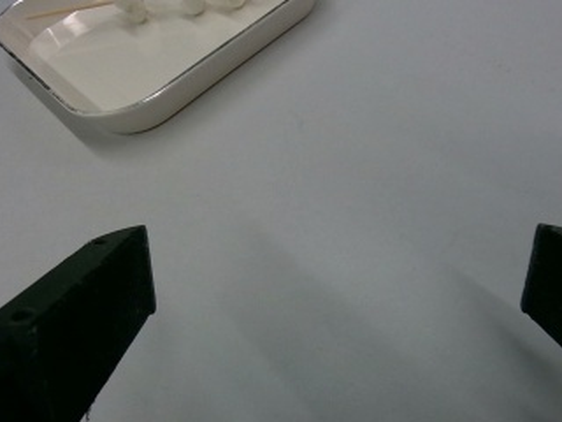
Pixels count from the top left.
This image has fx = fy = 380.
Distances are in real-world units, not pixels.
As the crow flies, point <332, 203> to point <86, 294> is 8.8 centimeters.
Looking through the camera, point <332, 203> is about 13.6 centimeters away.
Of point <475, 387> and point <195, 97>, the one in front from the camera's view is point <475, 387>.
Relative to the camera, point <55, 176> sits at a depth of 17.2 centimeters.
From where the picture was taken, point <23, 176> is about 17.6 centimeters away.
Seen from the camera, of point <239, 76> and point <86, 294> the further one is point <239, 76>.
From point <195, 97> to point <55, 176> it is 7.1 centimeters.
